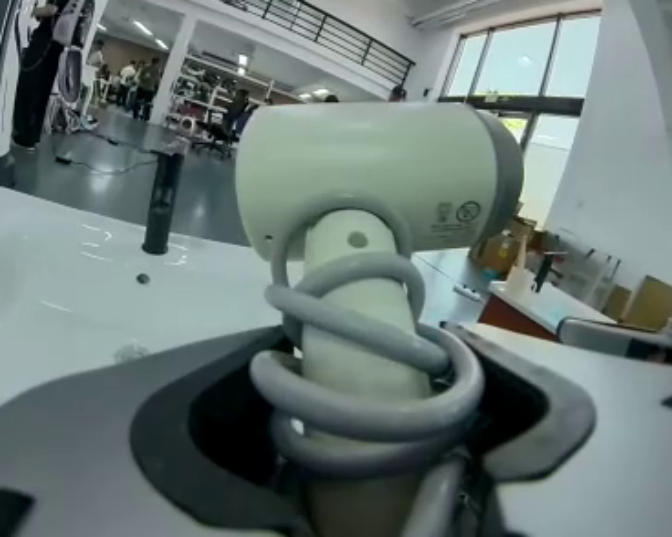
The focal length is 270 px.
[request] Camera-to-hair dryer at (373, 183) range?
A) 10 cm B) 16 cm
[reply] A
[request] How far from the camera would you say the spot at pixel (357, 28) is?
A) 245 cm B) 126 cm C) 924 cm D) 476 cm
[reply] D
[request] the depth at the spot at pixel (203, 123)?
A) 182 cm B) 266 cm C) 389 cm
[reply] C
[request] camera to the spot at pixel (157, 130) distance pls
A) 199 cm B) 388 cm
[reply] B
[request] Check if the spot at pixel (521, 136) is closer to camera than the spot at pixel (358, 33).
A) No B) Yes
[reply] B
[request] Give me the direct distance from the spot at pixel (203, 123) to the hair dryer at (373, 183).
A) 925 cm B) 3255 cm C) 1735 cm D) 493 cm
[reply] D
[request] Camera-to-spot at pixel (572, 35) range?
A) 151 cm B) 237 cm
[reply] B
